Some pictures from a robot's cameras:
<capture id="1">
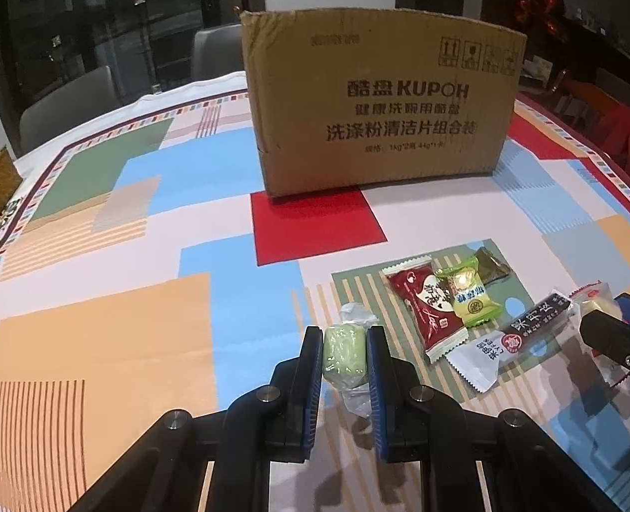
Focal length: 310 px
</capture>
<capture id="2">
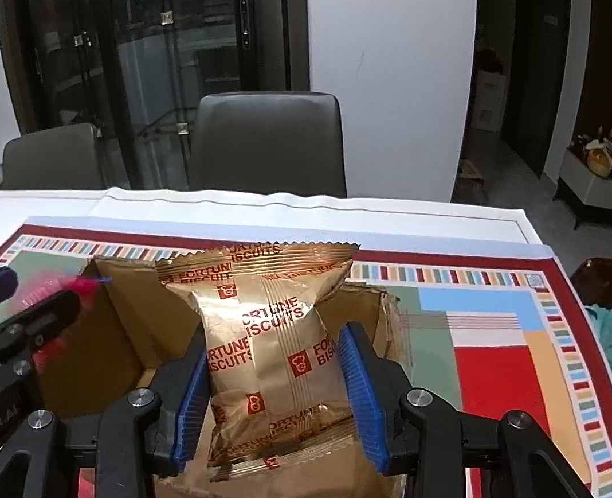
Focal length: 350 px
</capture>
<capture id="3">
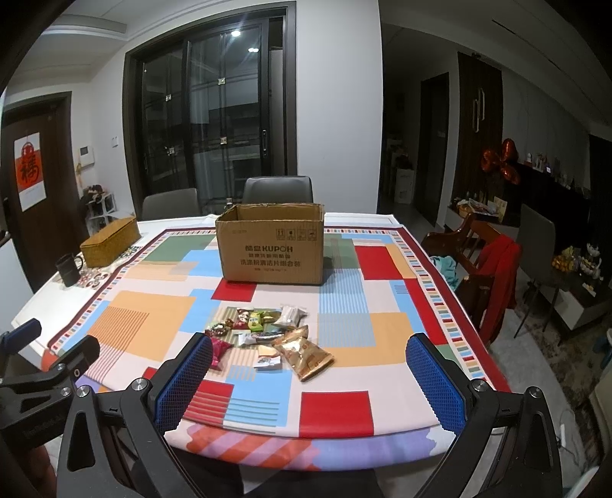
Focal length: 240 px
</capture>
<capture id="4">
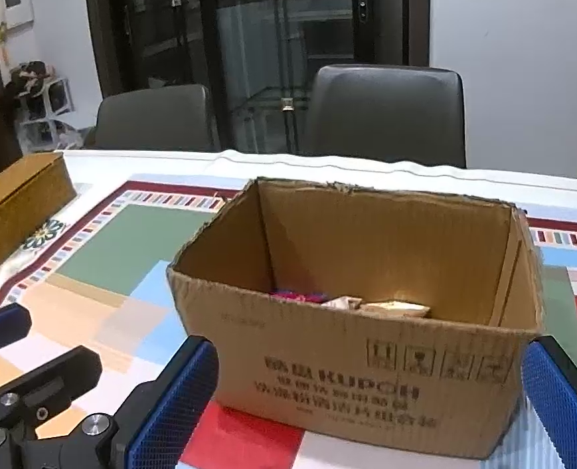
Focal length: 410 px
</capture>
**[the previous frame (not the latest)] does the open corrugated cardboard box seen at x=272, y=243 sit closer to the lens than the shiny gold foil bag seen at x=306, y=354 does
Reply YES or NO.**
NO

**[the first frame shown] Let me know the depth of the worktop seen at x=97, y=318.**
Close to 7.4 inches.

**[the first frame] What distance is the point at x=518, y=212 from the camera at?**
It's roughly 9.3 inches from the lens.

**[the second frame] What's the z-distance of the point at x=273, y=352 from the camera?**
About 3.6 inches from the camera.

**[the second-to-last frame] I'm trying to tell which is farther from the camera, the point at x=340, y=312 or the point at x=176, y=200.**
The point at x=176, y=200 is the more distant one.

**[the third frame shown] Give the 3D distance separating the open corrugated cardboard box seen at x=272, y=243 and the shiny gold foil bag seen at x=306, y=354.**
About 9.5 inches apart.

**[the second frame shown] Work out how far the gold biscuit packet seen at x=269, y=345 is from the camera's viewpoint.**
Roughly 3.6 inches.

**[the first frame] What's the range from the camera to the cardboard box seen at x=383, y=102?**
Maybe 7.9 inches.

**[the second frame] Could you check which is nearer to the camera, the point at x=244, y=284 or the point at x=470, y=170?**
Should be the point at x=244, y=284.

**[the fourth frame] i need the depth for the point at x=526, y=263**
Around 9.3 inches.

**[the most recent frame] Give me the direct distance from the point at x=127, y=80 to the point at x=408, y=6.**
My estimate is 56.6 inches.

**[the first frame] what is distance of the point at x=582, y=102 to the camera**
21.5 inches.

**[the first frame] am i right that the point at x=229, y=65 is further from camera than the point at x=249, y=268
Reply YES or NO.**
YES

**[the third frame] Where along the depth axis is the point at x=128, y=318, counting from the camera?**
Roughly 16.2 inches from the viewpoint.

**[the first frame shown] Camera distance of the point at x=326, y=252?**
Roughly 8.6 inches.

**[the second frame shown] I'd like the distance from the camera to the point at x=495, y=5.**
93.7 inches, roughly.

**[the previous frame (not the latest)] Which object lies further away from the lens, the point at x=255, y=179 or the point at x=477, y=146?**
The farther one is the point at x=477, y=146.

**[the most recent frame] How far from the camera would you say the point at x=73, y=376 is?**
I'd say 5.4 inches.

